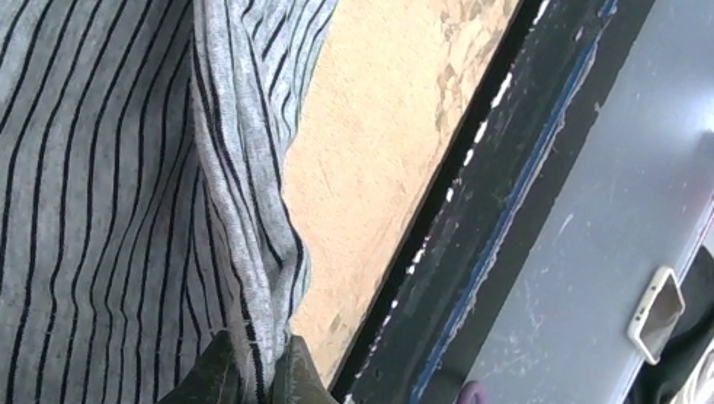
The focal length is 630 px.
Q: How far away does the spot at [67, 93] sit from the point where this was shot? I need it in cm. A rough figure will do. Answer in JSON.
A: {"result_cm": 15}
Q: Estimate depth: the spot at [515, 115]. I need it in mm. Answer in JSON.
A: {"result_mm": 333}
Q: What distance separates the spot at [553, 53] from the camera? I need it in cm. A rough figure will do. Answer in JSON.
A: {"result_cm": 34}
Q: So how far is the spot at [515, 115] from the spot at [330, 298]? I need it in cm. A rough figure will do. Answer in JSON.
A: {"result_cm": 14}
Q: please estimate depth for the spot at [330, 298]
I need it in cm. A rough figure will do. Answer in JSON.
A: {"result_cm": 27}
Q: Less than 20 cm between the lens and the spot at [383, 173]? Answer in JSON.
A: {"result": false}
